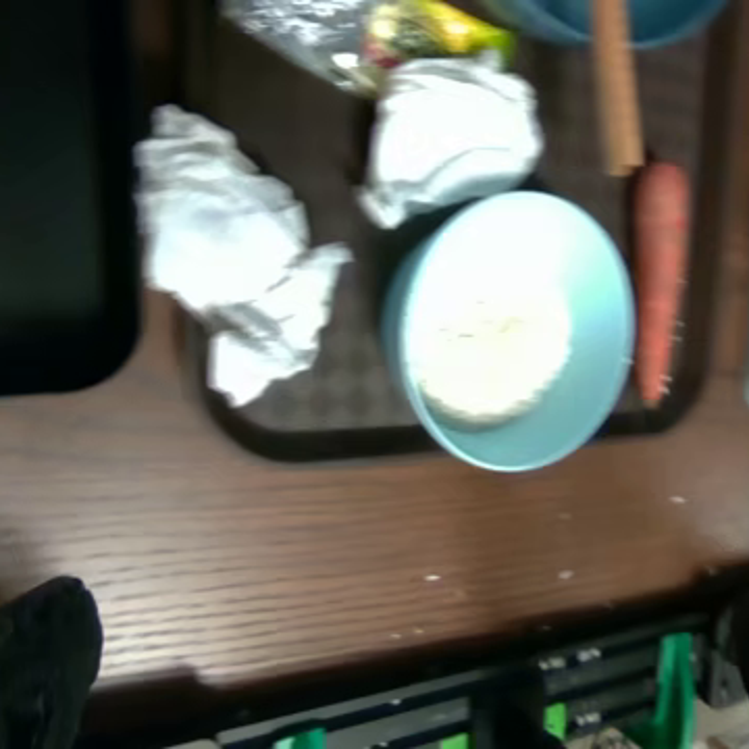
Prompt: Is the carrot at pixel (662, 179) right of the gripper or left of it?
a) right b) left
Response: a

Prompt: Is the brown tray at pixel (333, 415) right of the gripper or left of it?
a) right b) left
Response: b

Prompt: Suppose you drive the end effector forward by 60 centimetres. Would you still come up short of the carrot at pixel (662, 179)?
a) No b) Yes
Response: a

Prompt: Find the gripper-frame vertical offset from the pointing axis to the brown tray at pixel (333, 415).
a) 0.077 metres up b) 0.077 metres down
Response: b

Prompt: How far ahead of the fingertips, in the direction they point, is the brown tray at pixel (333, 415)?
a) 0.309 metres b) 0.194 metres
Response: b

